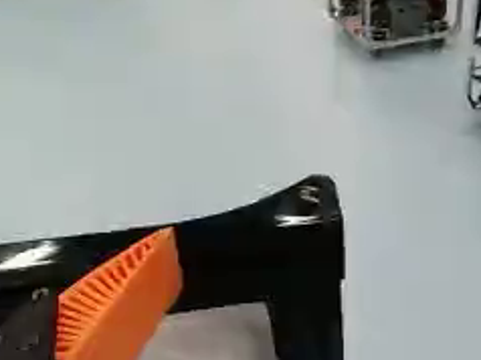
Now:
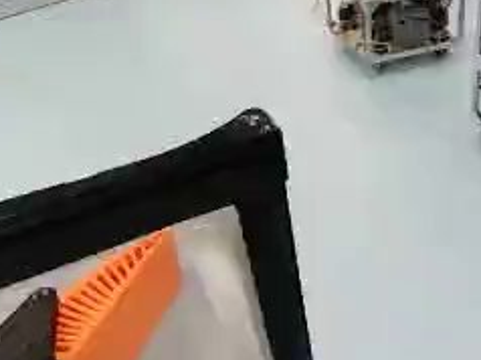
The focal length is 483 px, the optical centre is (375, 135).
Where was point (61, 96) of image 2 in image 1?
[63, 68]
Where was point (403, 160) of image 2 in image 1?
[395, 143]
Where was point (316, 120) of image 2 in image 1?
[312, 102]
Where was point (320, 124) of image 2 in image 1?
[316, 106]
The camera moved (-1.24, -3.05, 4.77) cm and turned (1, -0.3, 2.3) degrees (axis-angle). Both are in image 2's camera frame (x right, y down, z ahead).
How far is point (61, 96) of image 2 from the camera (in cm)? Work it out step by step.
In image 1: (63, 68)
Lens distortion: small
With the camera's turn undone = (63, 68) rotated by (-1, 0.3, -2.3) degrees = (65, 89)
Disparity in y = 89 - 96 = -7 px, too small to triangulate
Depth by eye ≈ 219.0 cm
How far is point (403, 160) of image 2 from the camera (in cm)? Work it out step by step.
In image 1: (395, 143)
Lens distortion: small
With the camera's turn undone = (395, 143) rotated by (-1, 0.3, -2.3) degrees = (398, 151)
Disparity in y = 151 - 160 = -9 px, too small to triangulate
Depth by eye ≈ 165.9 cm
